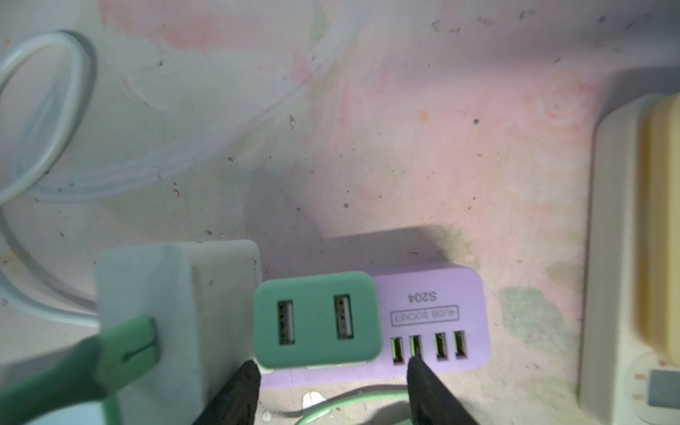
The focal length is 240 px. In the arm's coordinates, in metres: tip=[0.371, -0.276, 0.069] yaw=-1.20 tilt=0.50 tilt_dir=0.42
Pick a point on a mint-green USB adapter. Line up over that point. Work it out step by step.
Mint-green USB adapter: at (317, 321)
Spot straight below the gripper: (334, 315)
Offset right in the image ~ -0.005 m
Offset up in the image ~ 0.021 m (measured in the arm's xy plane; from this camera angle, the point appears below the landing spot)
Image right, in the arm's axes = (cos(yaw), sin(yaw)) = (cos(-1.20), sin(-1.20)) = (0.362, -0.932)
Image up, in the arm's axes = (-sin(yaw), cos(yaw)) = (0.932, 0.362)
Move = offset right * image right + offset up * image up = -0.005 * (0.362, -0.932) + 0.021 * (0.932, 0.362) = (0.018, 0.012) m
Target = tip + move = (0.371, -0.276) + (0.018, 0.012) = (0.389, -0.264) m
Distance to move = sqrt(0.018**2 + 0.012**2) = 0.022 m
Lined up to begin with (within 0.02 m)? 0.022 >= 0.02, so no
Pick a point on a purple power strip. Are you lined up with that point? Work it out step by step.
Purple power strip: at (430, 297)
Spot straight below the gripper: (334, 315)
Offset right in the image ~ 0.048 m
Offset up in the image ~ 0.019 m
Image right, in the arm's axes = (cos(yaw), sin(yaw)) = (cos(-1.20), sin(-1.20)) = (0.362, -0.932)
Image up, in the arm's axes = (-sin(yaw), cos(yaw)) = (0.932, 0.362)
Move = offset right * image right + offset up * image up = 0.048 * (0.362, -0.932) + 0.019 * (0.932, 0.362) = (0.035, -0.038) m
Target = tip + move = (0.371, -0.276) + (0.035, -0.038) = (0.406, -0.314) m
Distance to move = sqrt(0.035**2 + (-0.038)**2) = 0.052 m
Lined up (within 0.02 m)? 0.052 >= 0.02, so no
